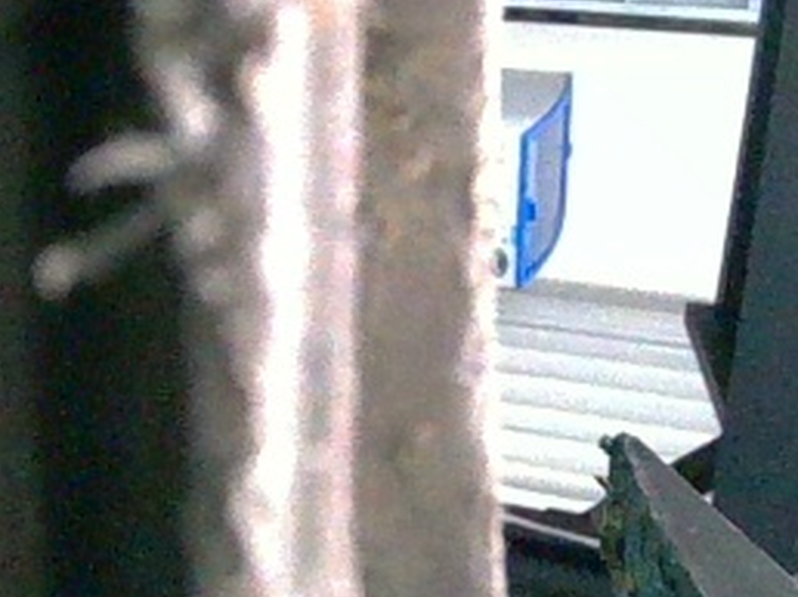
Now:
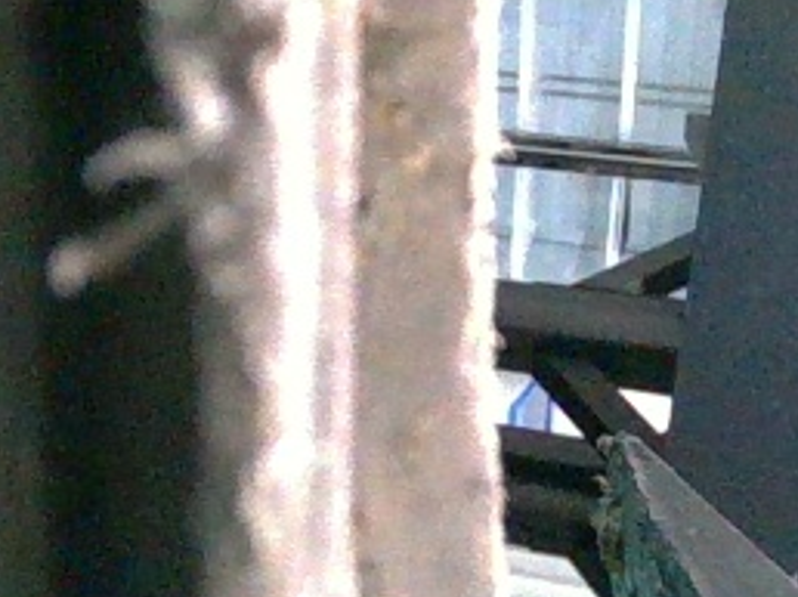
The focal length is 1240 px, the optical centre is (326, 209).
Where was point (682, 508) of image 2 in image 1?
on the gripper
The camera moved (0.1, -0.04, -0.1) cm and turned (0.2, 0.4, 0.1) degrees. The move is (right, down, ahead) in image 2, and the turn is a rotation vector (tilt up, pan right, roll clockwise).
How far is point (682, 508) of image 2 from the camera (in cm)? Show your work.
In image 1: it moves with the camera, so can't triangulate
Depth ≈ 8.9 cm
